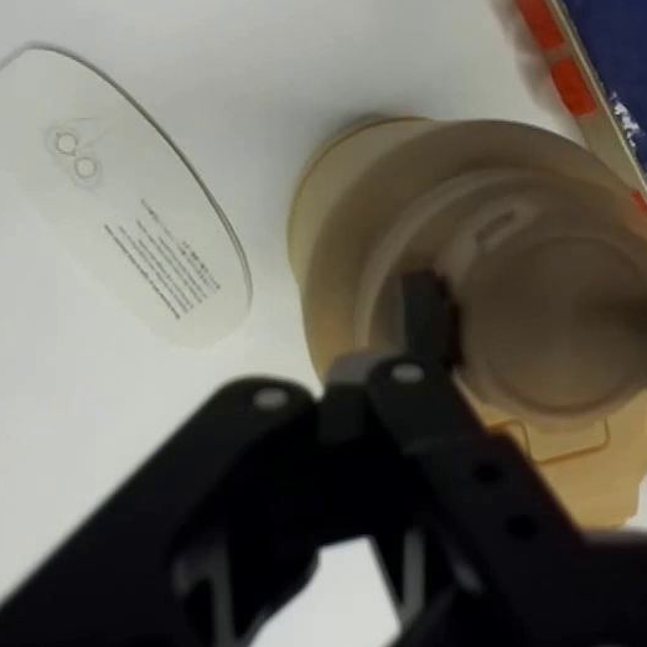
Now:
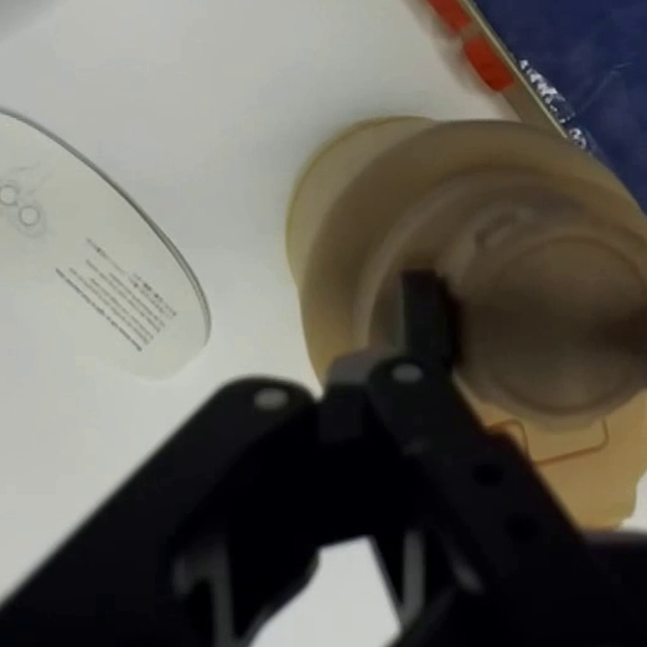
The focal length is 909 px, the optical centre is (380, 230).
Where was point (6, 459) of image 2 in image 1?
[24, 407]
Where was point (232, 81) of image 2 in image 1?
[310, 62]
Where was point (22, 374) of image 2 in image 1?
[53, 325]
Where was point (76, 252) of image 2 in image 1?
[127, 210]
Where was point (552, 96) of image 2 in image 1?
[633, 131]
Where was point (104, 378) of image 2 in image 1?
[136, 340]
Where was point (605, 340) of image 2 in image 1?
moved
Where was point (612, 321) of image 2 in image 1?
moved
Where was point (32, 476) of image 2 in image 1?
[48, 427]
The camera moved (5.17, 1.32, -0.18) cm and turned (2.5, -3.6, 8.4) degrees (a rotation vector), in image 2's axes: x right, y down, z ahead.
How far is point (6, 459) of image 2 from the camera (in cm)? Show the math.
Match in image 1: (24, 407)
Lens distortion: small
With the camera's turn undone = (24, 407) rotated by (-2.5, 3.6, -8.4) degrees = (117, 490)
Disparity in x = 117 - 6 = 111 px
Pixels from centre = 117 - 380 = -263 px
Depth = (focal length × move right - pixels from centre × move ahead) / disparity = (909 × 5.17 - (-263) × (-0.18)) / 111 = (4699.53 - 47.34) / 111 = 4652.19 / 111 = 41.9 cm
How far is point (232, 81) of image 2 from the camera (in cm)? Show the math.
Match in image 1: (310, 62)
Lens distortion: small
With the camera's turn undone = (310, 62) rotated by (-2.5, 3.6, -8.4) degrees = (347, 111)
Disparity in x = 347 - 232 = 115 px
Pixels from centre = 347 - 380 = -33 px
Depth = (focal length × move right - pixels from centre × move ahead) / disparity = (909 × 5.17 - (-33) × (-0.18)) / 115 = (4699.53 - 5.94) / 115 = 4693.59 / 115 = 40.8 cm
